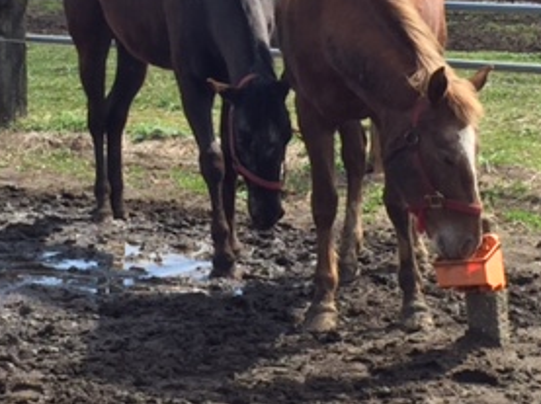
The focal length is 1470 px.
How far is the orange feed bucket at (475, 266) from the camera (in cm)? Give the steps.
Opposite edges: (433, 266), (505, 266)
Actual size: about 22.8 cm
Size in pixels = 505 - 433 = 72 px
Depth = focal length * actual size / size in pixels = 1470 * 22.8 / 72 = 465.5 cm
